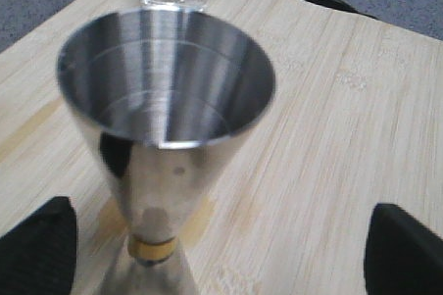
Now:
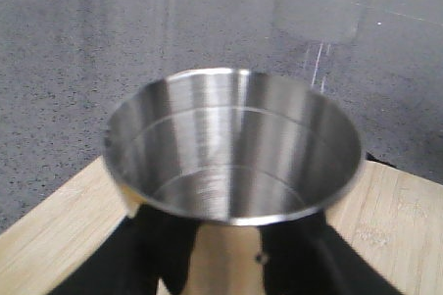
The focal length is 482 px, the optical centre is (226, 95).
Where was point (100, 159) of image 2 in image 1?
[71, 7]
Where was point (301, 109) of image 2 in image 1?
moved
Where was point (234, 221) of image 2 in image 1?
moved
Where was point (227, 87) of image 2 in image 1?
moved
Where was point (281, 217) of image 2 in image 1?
moved
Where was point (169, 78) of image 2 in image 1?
moved
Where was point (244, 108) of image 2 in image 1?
moved
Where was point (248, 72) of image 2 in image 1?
moved
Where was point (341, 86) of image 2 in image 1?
out of view
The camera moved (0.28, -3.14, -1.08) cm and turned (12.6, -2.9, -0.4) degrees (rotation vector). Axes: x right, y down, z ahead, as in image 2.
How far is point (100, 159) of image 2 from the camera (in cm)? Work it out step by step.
Match in image 1: (71, 7)
Lens distortion: small
Corrected for the turn = (71, 7) rotated by (-12.6, 2.9, 0.4) degrees = (100, 114)
Disparity in y = 114 - 159 = -45 px
Pixels from centre = 114 - 95 = 19 px
Depth = (focal length × move down - pixels from centre × move ahead) / disparity = (482 × (-3.14) - 19 × (-1.08)) / (-45) = (-1513.48 - (-20.52)) / (-45) = -1492.96 / (-45) = 33.2 cm
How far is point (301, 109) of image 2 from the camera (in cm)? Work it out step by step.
Match in image 1: it moved, so can't triangulate
Estimated depth ≈ 10.2 cm
